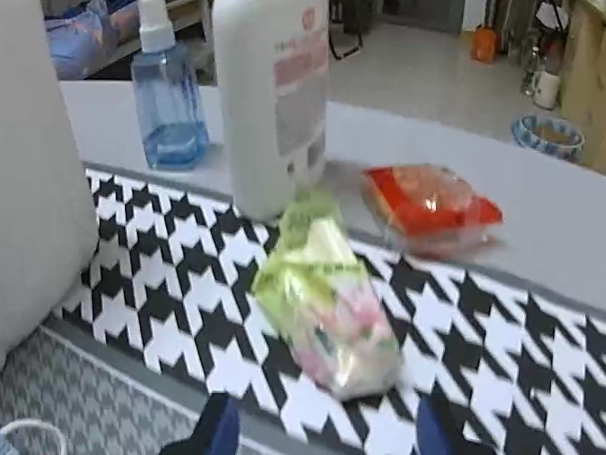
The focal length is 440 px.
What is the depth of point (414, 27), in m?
3.196
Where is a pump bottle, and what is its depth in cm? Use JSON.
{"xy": [272, 72], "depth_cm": 18.6}
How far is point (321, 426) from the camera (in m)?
0.167
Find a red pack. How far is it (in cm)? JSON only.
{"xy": [427, 210], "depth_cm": 22.2}
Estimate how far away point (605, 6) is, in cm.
144.1
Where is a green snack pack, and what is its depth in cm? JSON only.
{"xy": [326, 318], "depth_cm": 16.9}
